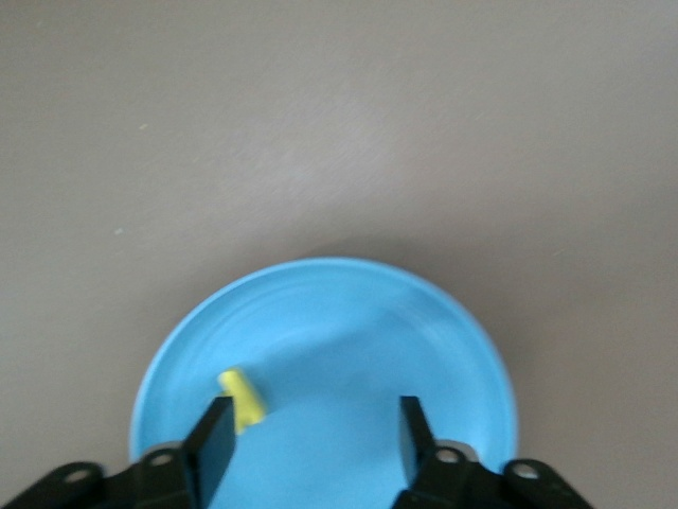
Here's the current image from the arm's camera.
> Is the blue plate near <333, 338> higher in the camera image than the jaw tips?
Yes.
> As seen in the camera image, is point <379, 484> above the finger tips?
No.
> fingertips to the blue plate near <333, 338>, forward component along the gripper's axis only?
Around 64 millimeters forward.
